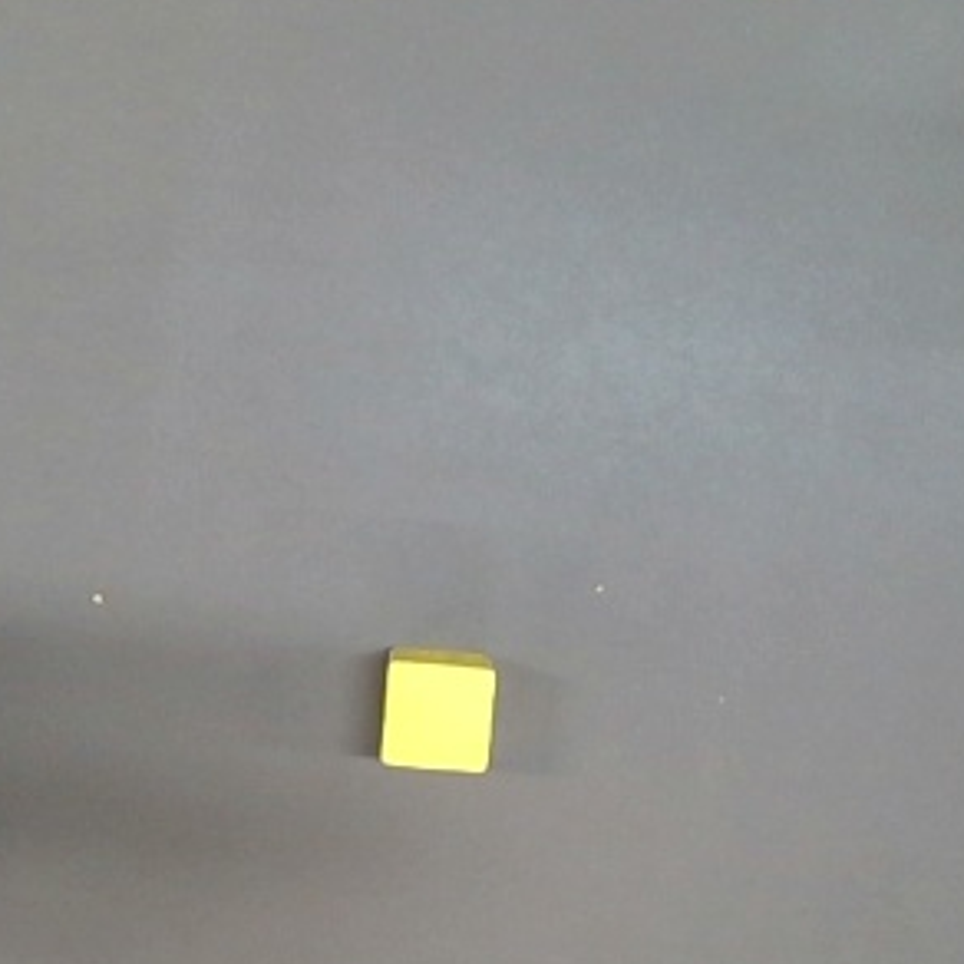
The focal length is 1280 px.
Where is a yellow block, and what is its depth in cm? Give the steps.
Position in the image: (437, 694)
Opposite edges: (435, 767), (443, 651)
Size in the image = √((443 - 435)² + (767 - 651)²) = 116 px
Physical size ≈ 5.4 cm
Depth = focal length × physical size / size in the image = 1280 × 5.4 / 116 = 59.6 cm
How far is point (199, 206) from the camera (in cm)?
60.4
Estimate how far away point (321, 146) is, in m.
0.598
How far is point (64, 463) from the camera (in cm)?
62.4
